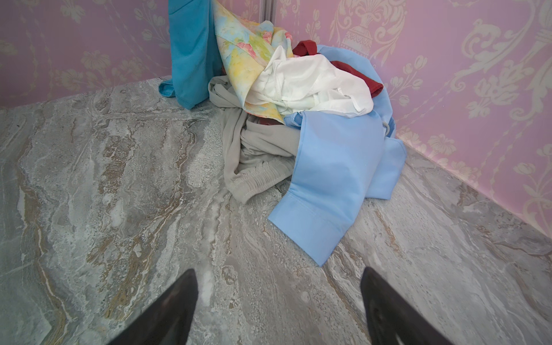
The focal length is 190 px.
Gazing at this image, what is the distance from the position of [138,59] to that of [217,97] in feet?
0.894

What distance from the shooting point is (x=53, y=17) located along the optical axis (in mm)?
365

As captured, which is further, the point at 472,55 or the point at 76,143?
the point at 472,55

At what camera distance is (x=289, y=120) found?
290 millimetres

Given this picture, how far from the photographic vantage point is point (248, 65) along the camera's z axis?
34.6cm

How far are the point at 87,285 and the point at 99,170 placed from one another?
0.515ft

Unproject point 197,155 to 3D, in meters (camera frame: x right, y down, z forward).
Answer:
(-0.139, -0.020, 0.338)

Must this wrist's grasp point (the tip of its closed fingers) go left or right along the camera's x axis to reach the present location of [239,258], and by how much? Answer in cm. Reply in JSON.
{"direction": "left", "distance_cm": 4.6}

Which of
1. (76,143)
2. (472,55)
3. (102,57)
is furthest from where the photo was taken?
(102,57)

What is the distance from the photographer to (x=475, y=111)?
36.6 centimetres

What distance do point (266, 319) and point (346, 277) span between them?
110 mm

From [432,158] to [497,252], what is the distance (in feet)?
0.683

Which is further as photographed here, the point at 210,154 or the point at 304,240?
the point at 210,154

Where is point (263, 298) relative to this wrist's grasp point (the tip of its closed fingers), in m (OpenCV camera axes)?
(-0.014, 0.090, 0.128)

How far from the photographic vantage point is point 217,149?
1.162ft

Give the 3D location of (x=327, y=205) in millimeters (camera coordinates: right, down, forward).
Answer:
(77, 53, 291)

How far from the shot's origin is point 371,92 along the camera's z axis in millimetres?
407

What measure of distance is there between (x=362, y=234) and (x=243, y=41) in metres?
0.375

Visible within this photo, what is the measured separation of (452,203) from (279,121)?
0.347m

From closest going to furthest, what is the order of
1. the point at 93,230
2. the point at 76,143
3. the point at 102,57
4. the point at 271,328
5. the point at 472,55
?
the point at 271,328
the point at 93,230
the point at 76,143
the point at 472,55
the point at 102,57

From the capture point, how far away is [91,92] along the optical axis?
403 mm

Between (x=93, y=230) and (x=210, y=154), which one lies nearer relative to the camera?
(x=93, y=230)

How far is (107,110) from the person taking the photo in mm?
377

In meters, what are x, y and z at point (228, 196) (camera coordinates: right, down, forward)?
(-0.074, 0.042, 0.298)

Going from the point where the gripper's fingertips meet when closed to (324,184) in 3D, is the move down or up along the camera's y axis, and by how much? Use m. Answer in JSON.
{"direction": "up", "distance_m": 0.028}

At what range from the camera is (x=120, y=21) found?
427 millimetres

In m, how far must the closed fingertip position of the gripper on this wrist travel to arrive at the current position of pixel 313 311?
0.169
